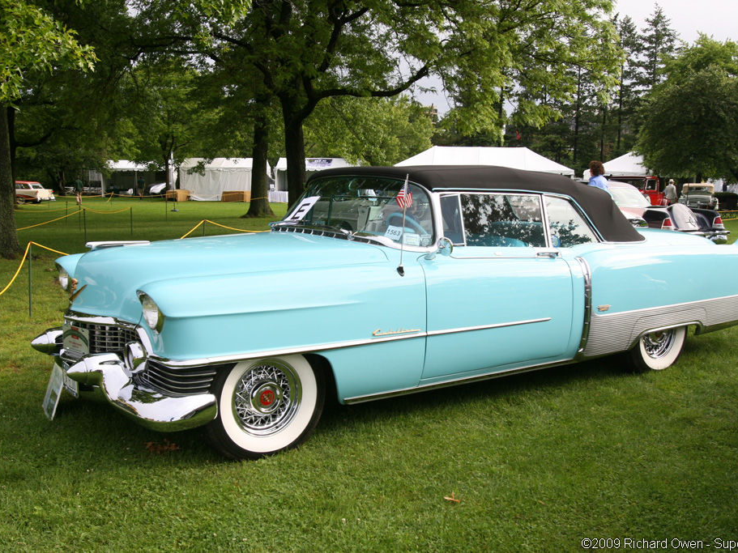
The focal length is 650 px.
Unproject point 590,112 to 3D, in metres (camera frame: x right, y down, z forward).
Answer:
(20.79, -15.38, 60.88)

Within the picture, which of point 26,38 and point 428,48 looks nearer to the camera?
point 26,38

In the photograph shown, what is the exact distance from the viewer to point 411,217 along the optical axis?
4140mm

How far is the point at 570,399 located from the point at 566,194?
1477 millimetres

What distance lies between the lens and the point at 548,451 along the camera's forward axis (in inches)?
144

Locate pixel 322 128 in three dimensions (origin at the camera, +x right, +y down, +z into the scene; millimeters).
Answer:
(-1325, -4188, 18431)

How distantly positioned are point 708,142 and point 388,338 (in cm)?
2899

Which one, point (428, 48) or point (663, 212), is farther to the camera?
point (428, 48)

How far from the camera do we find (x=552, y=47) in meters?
13.9

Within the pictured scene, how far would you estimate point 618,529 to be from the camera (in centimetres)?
289

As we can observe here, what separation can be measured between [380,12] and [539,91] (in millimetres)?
4553

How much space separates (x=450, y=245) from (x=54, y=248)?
11663mm

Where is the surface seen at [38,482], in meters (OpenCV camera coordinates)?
(-1.64, 1.02, 3.27)

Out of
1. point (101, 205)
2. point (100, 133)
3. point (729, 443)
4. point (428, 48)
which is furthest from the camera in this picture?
point (101, 205)

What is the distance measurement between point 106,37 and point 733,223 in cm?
2007

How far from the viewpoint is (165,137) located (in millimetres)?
37264

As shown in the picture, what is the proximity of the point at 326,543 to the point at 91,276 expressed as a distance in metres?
2.04

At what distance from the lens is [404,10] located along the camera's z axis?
12.4m

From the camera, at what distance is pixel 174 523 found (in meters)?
2.92

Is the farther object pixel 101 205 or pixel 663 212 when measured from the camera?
pixel 101 205

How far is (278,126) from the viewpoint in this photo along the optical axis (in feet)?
61.1

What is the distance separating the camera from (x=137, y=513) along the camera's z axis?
2997 millimetres

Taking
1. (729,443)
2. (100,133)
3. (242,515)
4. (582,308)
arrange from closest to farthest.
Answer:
(242,515) → (729,443) → (582,308) → (100,133)
